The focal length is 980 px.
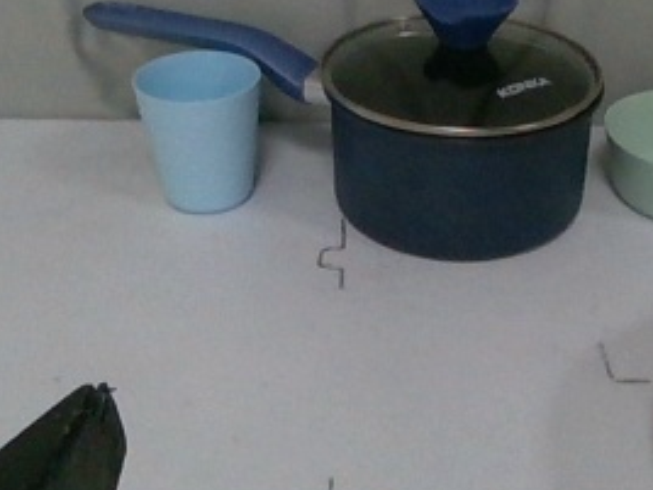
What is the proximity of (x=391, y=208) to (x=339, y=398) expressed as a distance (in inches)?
5.17

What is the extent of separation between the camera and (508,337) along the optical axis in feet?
1.68

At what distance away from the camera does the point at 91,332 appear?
1.742 feet

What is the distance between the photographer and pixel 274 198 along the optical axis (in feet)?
2.09

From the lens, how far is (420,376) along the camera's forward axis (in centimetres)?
48.8

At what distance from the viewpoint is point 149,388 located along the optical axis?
0.49 m

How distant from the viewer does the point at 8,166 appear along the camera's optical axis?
68.6 centimetres

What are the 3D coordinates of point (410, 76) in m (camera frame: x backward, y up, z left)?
(-0.559, 0.098, -0.049)

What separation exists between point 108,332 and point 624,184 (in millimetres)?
328

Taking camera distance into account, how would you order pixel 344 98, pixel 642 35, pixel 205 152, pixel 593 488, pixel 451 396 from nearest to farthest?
pixel 593 488 → pixel 451 396 → pixel 344 98 → pixel 205 152 → pixel 642 35

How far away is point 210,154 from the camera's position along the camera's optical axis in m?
0.59

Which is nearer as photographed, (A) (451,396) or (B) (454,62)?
(A) (451,396)

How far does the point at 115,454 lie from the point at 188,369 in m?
0.40

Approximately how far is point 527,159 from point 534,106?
0.099 feet

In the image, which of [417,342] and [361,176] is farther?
[361,176]

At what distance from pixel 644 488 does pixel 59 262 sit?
1.155 ft

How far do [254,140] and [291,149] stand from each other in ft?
0.27

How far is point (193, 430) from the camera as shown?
1.526 feet

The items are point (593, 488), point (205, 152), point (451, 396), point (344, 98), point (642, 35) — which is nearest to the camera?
point (593, 488)

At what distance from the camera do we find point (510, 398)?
472 mm

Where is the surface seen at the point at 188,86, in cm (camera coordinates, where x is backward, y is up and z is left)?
(-62.4, 10.1, 8.7)

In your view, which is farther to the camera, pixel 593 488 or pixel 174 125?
pixel 174 125

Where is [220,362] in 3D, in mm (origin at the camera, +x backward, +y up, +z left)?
(-504, -59, 53)
